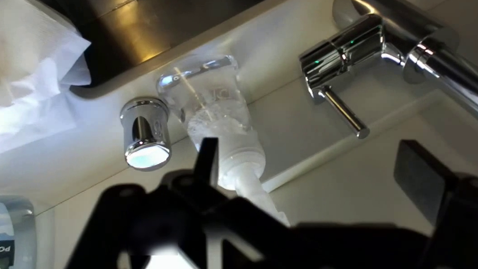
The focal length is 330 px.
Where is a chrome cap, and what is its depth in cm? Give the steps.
Pixel: (146, 132)
Edge pixels: (143, 96), (148, 170)
Apparent size = √((148 − 143)² + (170 − 96)²) = 74 px
True size ≈ 7.3 cm
Depth = focal length × true size / apparent size = 330 × 7.3 / 74 = 32.6 cm
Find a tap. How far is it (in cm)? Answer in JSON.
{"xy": [387, 28], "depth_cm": 28.1}
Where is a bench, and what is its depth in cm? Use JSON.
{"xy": [278, 51], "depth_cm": 34.9}
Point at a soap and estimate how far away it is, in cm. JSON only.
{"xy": [225, 100], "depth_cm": 27.7}
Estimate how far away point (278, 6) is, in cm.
31.6
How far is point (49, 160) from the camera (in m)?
0.330
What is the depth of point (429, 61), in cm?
25.9
